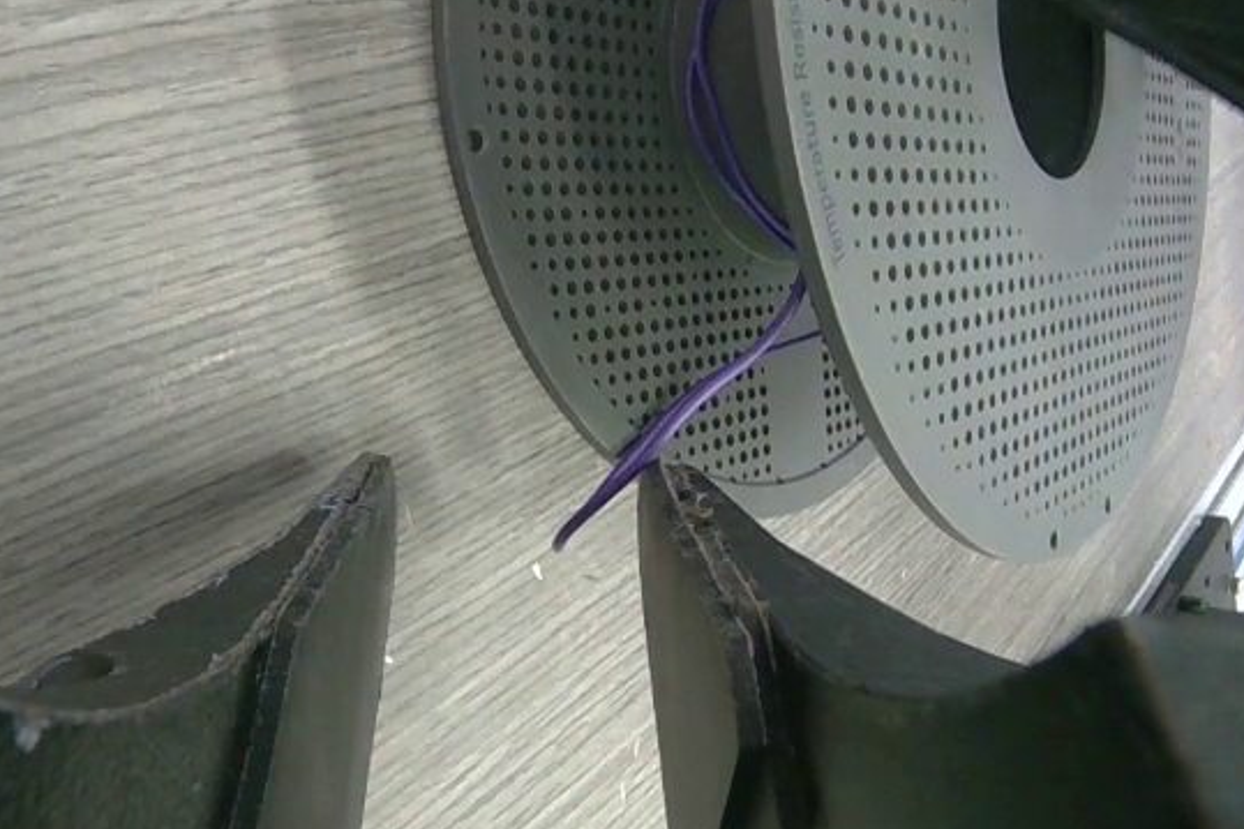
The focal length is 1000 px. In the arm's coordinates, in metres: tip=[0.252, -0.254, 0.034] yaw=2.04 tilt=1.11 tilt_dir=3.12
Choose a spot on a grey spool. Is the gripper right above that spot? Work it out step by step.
Grey spool: pixel (635, 287)
Going straight down, the gripper lands at: (429, 473)
Error right in the picture: about 0.047 m
Error up in the picture: about 0.035 m
Picture right, in the arm's axes = (cos(yaw), sin(yaw)) = (cos(2.04), sin(2.04)) = (-0.452, 0.892)
Picture up, in the arm's axes = (-sin(yaw), cos(yaw)) = (-0.892, -0.452)
Move = error right * picture right + error up * picture up = 0.047 * (-0.452, 0.892) + 0.035 * (-0.892, -0.452) = (-0.052, 0.026) m
New position = tip + move = (0.252, -0.254) + (-0.052, 0.026) = (0.200, -0.228) m
Distance to move = sqrt((-0.052)^2 + 0.026^2) = 0.058 m
Lined up (within 0.02 m)? 0.058 >= 0.02, so no
